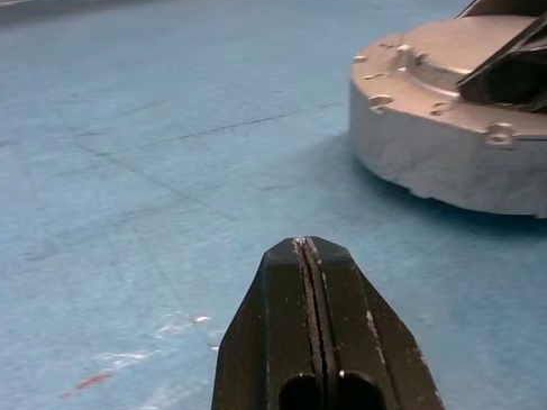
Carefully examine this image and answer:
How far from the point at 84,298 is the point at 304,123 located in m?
0.120

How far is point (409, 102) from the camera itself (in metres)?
0.132

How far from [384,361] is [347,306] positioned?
1.1 cm

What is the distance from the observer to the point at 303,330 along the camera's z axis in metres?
0.068

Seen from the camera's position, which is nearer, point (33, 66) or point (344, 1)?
point (33, 66)

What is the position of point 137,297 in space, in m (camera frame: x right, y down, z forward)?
(-0.036, 0.025, 0.118)

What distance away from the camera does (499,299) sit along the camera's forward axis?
0.110 metres

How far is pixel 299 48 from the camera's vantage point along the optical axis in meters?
0.280

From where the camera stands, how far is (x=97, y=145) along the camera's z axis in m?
0.189

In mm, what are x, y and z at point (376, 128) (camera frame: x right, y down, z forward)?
(32, -24, 139)

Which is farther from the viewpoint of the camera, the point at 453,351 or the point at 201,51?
the point at 201,51

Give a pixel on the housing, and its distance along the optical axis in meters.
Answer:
[474,145], 0.119 meters

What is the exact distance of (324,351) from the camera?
66mm

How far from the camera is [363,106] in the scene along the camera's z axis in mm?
142

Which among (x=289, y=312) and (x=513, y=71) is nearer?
(x=289, y=312)

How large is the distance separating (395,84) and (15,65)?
0.846ft

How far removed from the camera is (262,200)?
0.152 metres
